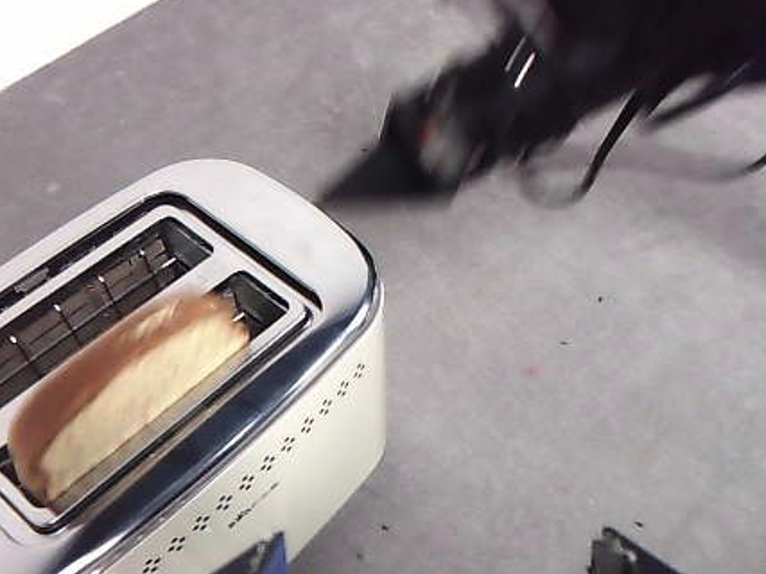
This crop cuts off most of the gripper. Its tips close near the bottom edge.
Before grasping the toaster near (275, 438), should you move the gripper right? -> No.
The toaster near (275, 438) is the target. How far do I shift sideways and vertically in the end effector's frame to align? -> Left: 0.077 m; down: 0.079 m.
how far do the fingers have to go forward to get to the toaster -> 0.230 m.
